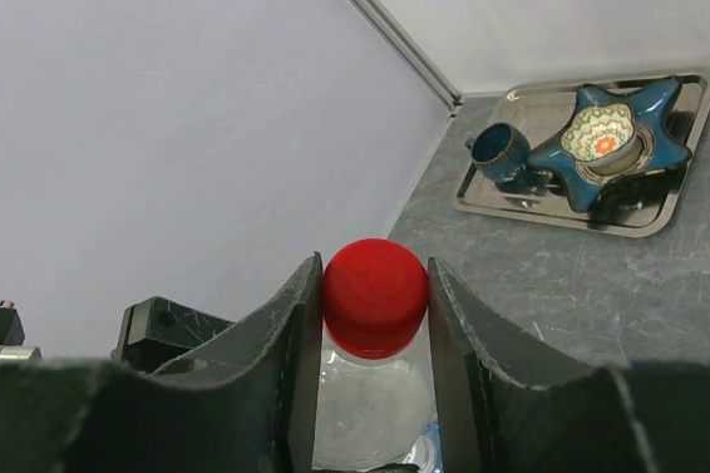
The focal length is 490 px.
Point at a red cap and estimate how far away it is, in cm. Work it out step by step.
Location: (374, 280)
Endpoints: (375, 239), (375, 359)
Size in the image = 359 - 239 = 120 px
Real size: about 3.3 cm
Depth = focal length * real size / size in the image = 490 * 3.3 / 120 = 13.5 cm
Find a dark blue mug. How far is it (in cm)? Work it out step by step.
Location: (499, 149)
Endpoints: (485, 128), (516, 178)
Size in the image = sqrt((516 - 485)^2 + (178 - 128)^2) = 59 px
Real size: about 9.4 cm
Depth = focal length * real size / size in the image = 490 * 9.4 / 59 = 78.1 cm
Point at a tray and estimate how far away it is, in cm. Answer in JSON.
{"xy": [635, 206], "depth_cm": 60.8}
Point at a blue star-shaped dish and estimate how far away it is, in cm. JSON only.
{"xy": [650, 104], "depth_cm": 62.7}
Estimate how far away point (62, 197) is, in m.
0.654
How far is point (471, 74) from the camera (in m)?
0.942
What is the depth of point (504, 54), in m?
0.836
